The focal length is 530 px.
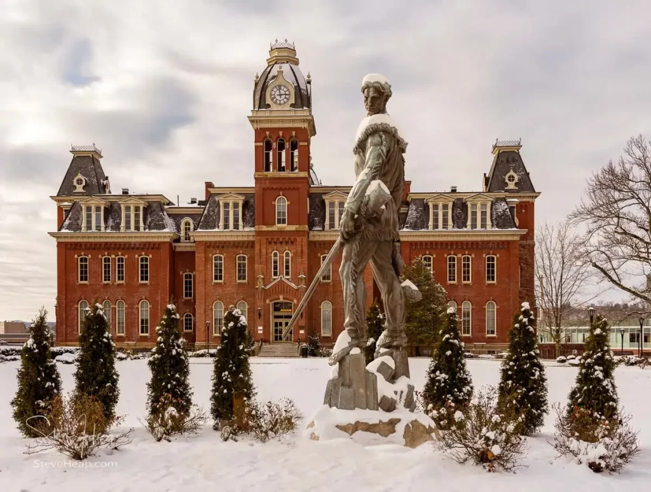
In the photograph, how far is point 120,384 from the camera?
66.2ft

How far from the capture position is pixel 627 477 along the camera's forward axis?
622cm

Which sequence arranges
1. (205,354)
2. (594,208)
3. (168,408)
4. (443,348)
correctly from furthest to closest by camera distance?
(205,354), (594,208), (443,348), (168,408)

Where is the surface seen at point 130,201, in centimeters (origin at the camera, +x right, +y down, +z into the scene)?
(-1384, -316, 3791)

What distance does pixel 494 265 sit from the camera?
36625mm

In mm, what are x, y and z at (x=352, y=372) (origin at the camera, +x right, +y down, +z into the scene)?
(376, 1760, 7422)

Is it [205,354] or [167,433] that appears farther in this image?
[205,354]

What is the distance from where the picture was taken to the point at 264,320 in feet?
117

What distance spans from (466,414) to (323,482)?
2.00 meters

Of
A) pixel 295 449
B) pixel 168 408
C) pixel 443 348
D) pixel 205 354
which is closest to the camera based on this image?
pixel 295 449

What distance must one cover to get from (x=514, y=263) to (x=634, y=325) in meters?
28.7

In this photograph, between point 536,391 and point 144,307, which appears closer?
point 536,391

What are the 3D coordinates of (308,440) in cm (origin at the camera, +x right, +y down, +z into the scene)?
(-23, 259, 711)

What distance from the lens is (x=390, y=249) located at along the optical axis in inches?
316

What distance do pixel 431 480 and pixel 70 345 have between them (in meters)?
36.9

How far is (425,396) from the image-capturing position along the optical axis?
10500mm

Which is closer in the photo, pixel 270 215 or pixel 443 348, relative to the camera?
pixel 443 348

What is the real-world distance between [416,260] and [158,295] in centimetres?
1825

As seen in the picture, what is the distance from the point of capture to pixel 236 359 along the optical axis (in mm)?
9797

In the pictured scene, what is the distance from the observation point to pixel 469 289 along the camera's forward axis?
3675 cm

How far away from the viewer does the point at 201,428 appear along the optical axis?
29.8 ft

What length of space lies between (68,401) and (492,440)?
6.58 m

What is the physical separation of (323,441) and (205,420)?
133 inches
